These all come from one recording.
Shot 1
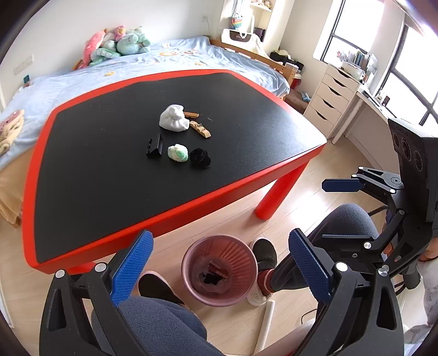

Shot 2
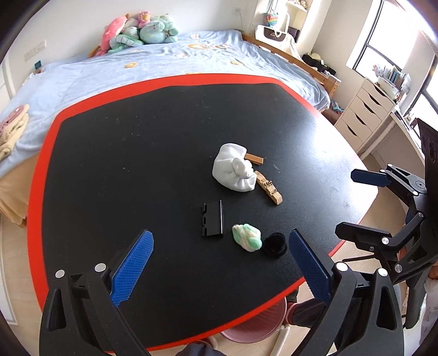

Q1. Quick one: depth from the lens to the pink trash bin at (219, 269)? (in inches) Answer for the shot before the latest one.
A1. 22.8 inches

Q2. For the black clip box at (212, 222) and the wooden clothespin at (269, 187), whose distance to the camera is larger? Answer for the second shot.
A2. the wooden clothespin

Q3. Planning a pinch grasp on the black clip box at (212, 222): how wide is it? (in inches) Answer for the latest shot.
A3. 1.0 inches

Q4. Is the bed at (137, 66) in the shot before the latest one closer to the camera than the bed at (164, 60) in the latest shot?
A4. no

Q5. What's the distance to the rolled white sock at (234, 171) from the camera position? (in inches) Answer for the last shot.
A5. 8.0 inches

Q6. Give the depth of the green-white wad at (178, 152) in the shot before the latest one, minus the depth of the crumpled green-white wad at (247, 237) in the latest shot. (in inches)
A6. 2.6 inches

